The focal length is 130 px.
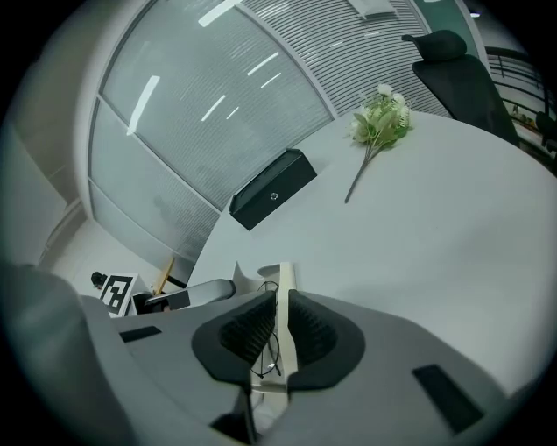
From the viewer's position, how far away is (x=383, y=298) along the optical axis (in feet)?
0.327

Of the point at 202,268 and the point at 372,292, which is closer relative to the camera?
the point at 372,292

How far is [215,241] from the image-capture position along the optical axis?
1.808 ft

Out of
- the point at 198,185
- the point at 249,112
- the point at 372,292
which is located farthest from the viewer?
the point at 198,185

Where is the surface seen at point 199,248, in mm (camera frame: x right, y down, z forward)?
(-980, 312, 1493)

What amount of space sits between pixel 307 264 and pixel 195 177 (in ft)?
3.605

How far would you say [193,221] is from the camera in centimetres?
121.4

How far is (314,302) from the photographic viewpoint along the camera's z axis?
7.8cm

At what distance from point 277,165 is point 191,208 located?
3.569ft

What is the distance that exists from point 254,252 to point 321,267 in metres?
0.171

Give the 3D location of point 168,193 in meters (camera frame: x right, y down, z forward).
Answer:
(-0.998, -0.272, 0.998)

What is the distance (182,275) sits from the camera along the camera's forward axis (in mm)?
2013

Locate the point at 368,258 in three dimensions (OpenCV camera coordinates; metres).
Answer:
(0.105, 0.042, 0.135)

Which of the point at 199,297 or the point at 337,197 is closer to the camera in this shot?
the point at 199,297

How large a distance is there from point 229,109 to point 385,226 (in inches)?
37.88

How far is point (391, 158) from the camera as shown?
197 mm

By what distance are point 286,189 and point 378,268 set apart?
0.269 meters

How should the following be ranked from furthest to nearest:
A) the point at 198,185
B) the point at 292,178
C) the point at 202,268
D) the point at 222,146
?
the point at 198,185, the point at 222,146, the point at 202,268, the point at 292,178

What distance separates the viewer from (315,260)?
7.19 inches

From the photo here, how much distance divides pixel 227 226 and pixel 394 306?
1.914 feet

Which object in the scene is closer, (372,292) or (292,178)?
(372,292)

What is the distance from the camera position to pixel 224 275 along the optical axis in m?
0.320

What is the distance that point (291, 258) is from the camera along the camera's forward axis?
0.216m
